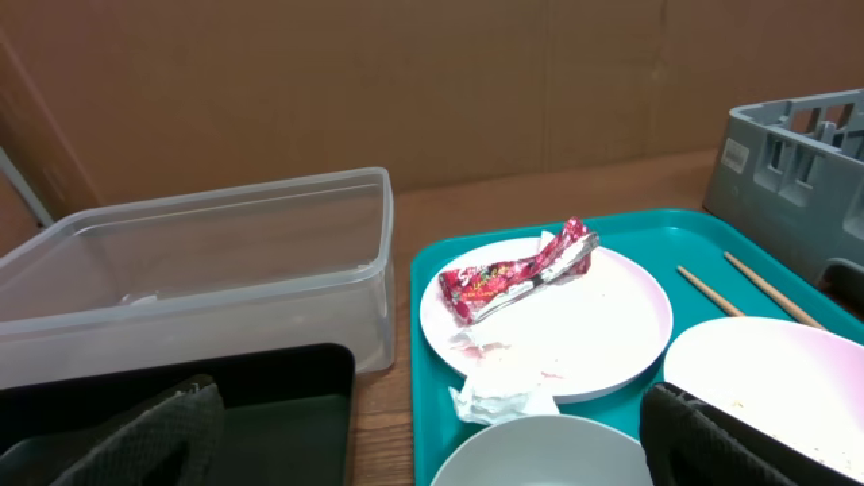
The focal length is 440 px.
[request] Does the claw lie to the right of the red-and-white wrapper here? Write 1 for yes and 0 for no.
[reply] 0
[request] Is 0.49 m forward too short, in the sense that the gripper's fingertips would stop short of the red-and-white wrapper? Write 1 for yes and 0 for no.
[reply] 0
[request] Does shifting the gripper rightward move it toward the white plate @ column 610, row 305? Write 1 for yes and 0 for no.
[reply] 1
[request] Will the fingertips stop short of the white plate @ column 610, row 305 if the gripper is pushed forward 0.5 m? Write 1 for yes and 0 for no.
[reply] 0
